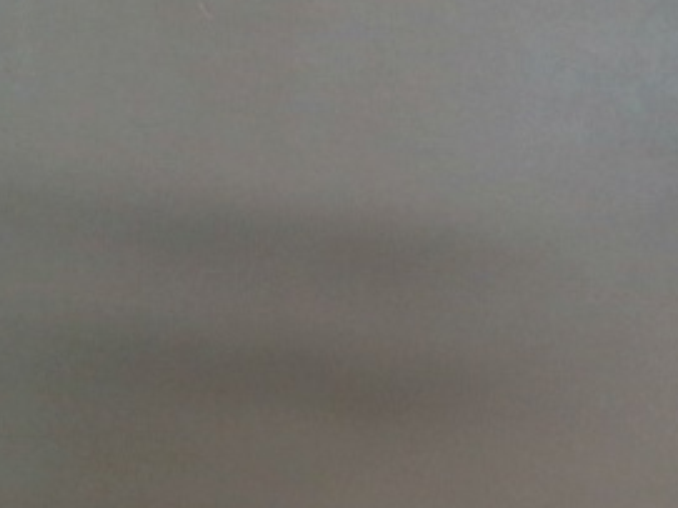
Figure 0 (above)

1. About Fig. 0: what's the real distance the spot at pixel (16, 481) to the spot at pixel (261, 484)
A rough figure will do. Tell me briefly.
6 in or so.
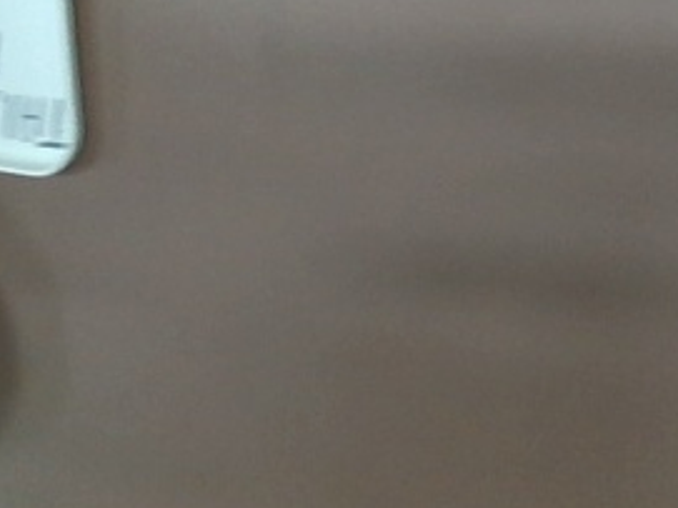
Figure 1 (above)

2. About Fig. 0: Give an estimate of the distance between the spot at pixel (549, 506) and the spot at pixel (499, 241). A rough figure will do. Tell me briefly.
7 in
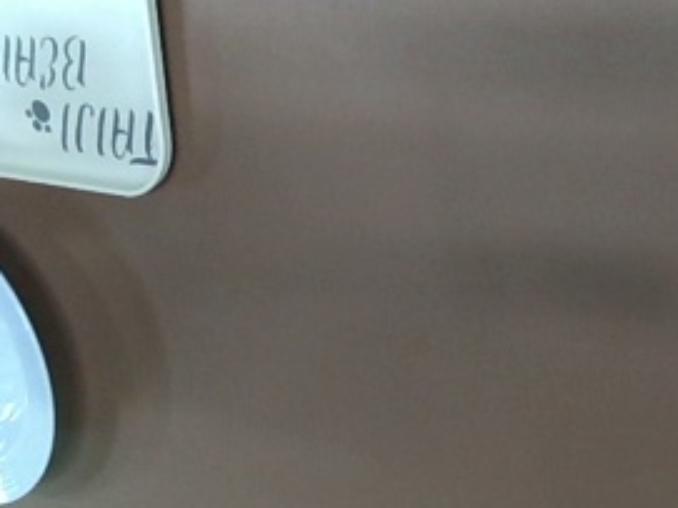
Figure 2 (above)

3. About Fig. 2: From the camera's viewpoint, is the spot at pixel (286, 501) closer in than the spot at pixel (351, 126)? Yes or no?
no
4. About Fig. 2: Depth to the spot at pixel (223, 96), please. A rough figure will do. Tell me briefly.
About 21 in from the camera.
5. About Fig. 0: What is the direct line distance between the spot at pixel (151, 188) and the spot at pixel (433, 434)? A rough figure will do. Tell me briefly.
approx 9 in
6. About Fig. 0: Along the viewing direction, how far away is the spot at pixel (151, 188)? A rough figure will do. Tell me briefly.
About 24 in.
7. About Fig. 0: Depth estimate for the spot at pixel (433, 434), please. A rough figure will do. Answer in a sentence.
It's about 24 in away.
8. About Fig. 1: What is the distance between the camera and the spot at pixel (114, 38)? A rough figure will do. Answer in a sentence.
I'd say 23 in.
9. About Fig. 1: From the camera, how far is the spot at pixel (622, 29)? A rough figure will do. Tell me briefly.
Around 17 in.
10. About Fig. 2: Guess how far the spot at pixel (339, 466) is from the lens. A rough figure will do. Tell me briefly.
22 in.
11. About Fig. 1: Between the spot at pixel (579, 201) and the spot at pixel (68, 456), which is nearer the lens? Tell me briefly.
Looks like the spot at pixel (579, 201).
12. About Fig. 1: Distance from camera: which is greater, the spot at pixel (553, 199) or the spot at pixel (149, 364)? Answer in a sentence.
The spot at pixel (149, 364) lies farther out.
